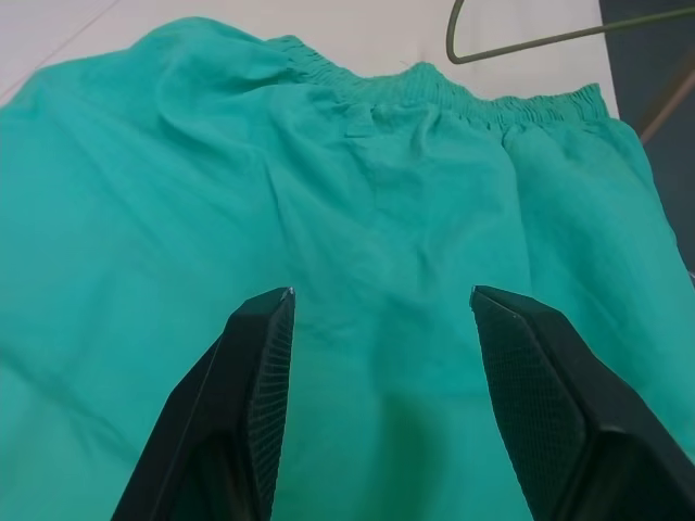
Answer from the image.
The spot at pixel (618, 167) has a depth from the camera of 21.2 cm.
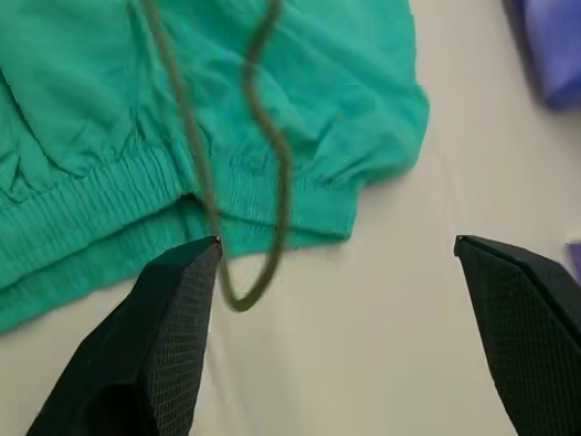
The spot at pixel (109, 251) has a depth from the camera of 17.5 cm.
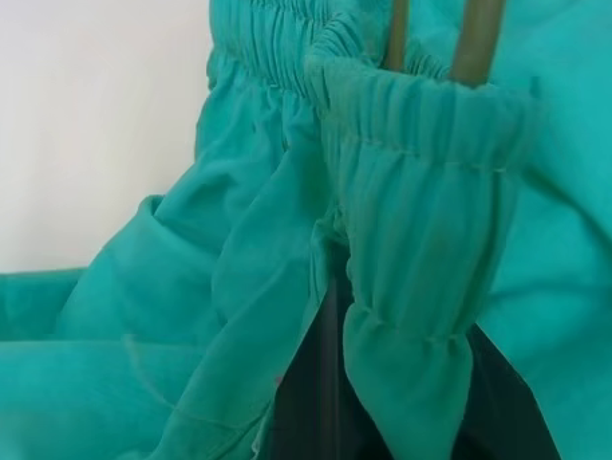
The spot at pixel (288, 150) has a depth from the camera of 11.2 cm.
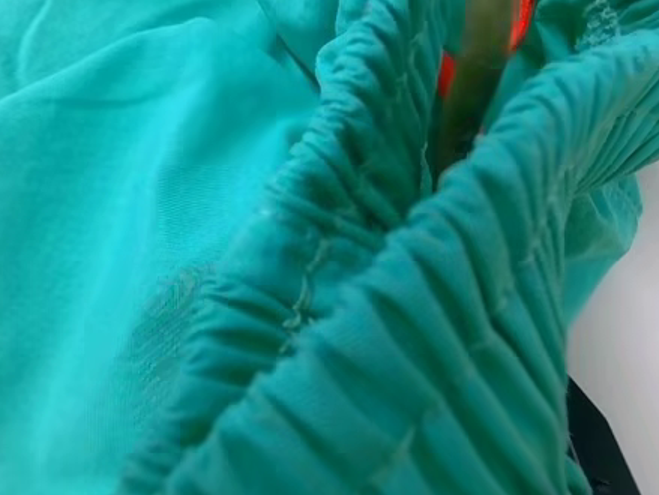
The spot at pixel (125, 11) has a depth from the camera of 11.8 cm.
